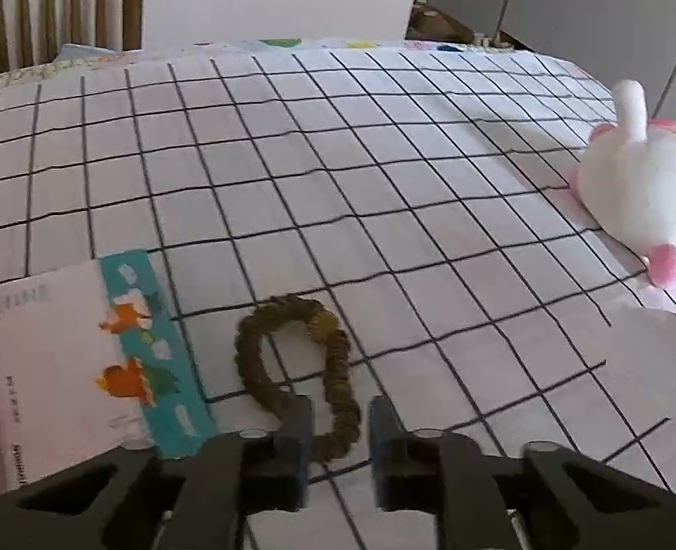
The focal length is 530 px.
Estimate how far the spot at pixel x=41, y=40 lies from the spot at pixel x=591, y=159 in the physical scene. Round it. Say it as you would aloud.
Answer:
Ninety-nine centimetres.
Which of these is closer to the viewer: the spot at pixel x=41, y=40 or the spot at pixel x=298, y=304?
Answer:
The spot at pixel x=298, y=304.
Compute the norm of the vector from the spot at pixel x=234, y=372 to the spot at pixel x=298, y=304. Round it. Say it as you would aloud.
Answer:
Five centimetres.
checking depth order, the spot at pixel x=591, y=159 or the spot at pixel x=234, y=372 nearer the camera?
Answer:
The spot at pixel x=234, y=372.
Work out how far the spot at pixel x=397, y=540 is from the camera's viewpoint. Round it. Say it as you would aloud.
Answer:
Nineteen centimetres.
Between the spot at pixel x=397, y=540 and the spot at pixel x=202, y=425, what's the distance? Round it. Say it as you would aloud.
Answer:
Nine centimetres.
